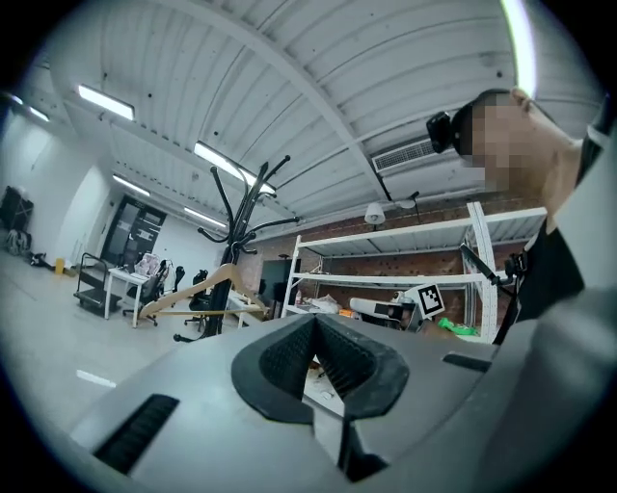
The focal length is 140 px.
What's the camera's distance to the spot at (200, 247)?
About 177.6 inches.
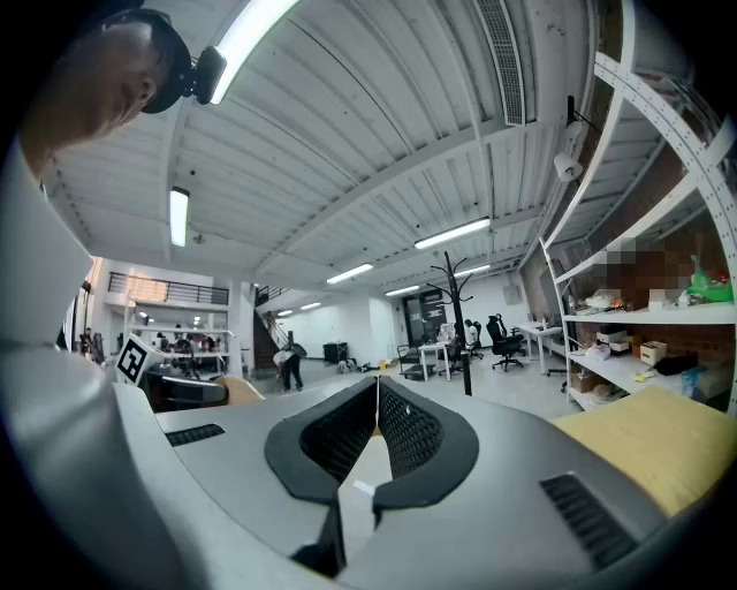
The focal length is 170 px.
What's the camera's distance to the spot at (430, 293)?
About 210.7 inches.
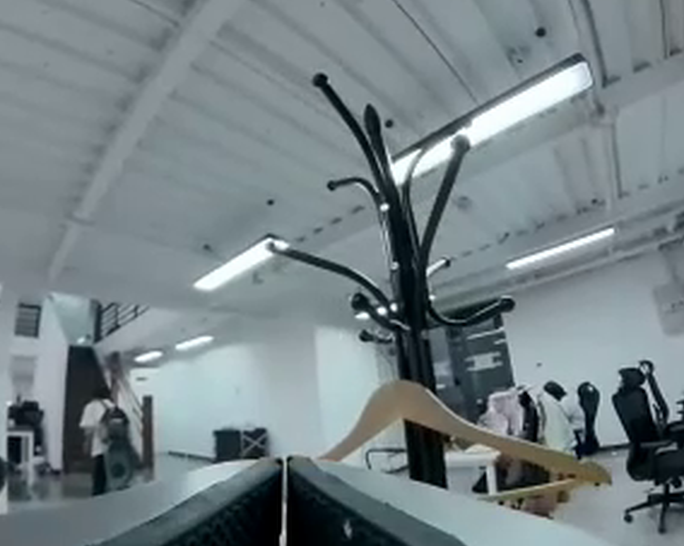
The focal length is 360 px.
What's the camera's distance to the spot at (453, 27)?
About 65.1 inches.
